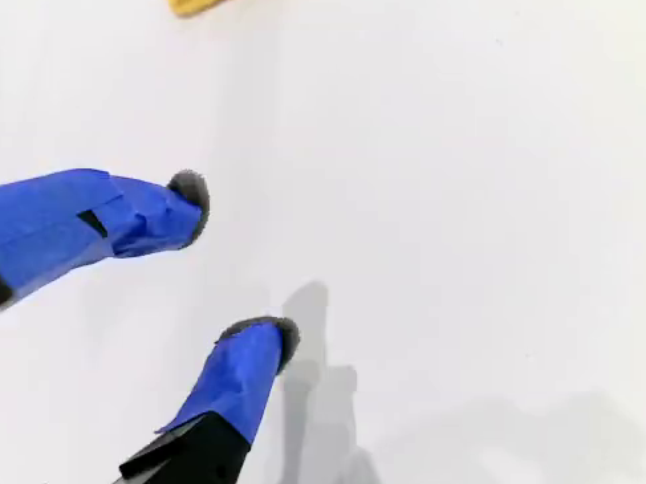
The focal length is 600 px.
Roughly how much farther back than pixel (629, 142) is pixel (373, 70)? No need to be exact.
Answer:
Approx. 55 millimetres
Relative to the camera, is pixel (334, 169) nearer than pixel (644, 361)?
Answer:
No
ok so pixel (442, 354) and pixel (638, 389), which one is further away from the camera in this shot
Answer:
Pixel (442, 354)
Depth to pixel (555, 409), please. No need to be exact.
Answer:
Approx. 126 millimetres
